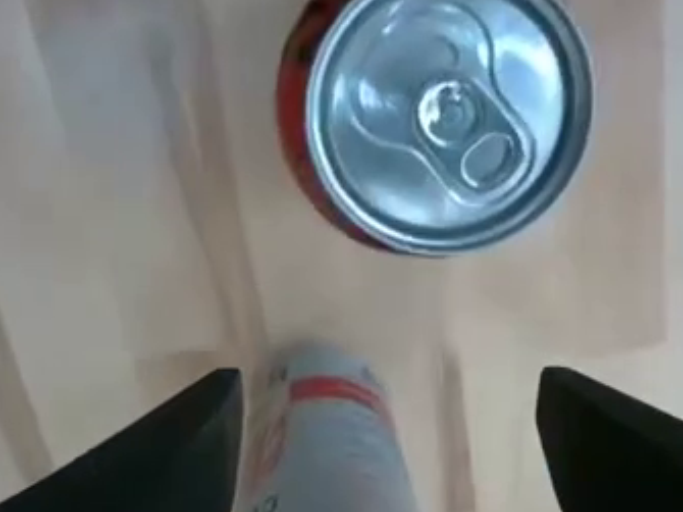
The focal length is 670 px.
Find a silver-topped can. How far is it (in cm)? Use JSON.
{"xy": [435, 72], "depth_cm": 12.3}
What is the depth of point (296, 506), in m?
0.173
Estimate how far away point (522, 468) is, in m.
0.291
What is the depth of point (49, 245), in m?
0.248
